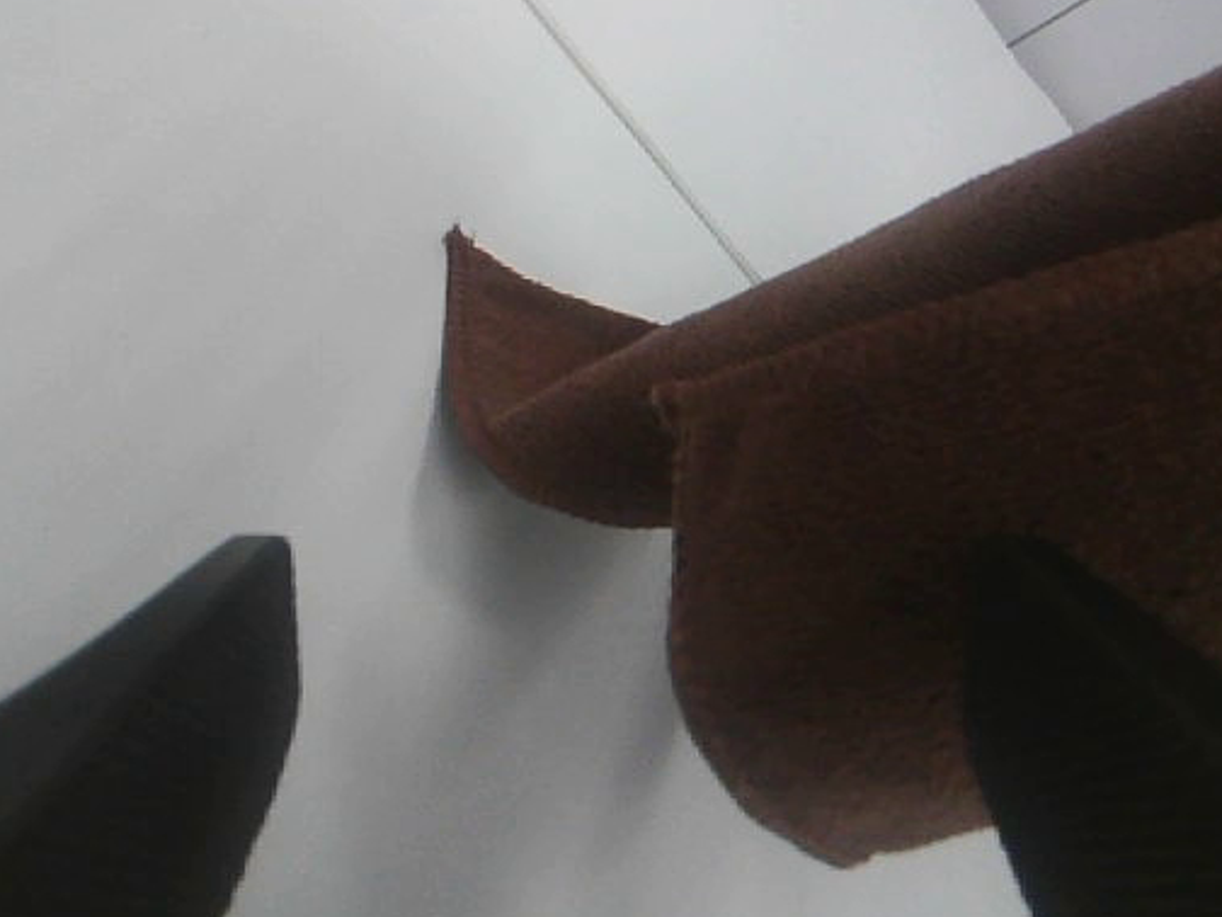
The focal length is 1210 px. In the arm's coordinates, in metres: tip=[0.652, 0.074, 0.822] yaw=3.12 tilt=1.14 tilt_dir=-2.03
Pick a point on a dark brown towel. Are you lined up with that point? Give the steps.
Dark brown towel: pixel (1126, 348)
Spot straight below the gripper: (197, 792)
Error right in the picture ≈ 0.013 m
Error up in the picture ≈ 0.015 m
Picture right, in the arm's axes = (cos(yaw), sin(yaw)) = (cos(3.12), sin(3.12)) = (-1.000, 0.022)
Picture up, in the arm's axes = (-sin(yaw), cos(yaw)) = (-0.022, -1.000)
Move = error right × picture right + error up × picture up = 0.013 × (-1.000, 0.022) + 0.015 × (-0.022, -1.000) = (-0.013, -0.015) m
Goal = tip + move = (0.652, 0.074) + (-0.013, -0.015) = (0.639, 0.059) m
Length of the move = √((-0.013)² + (-0.015)²) = 0.01985 m
Lined up (within 0.02 m)? 0.01985 < 0.02, so yes
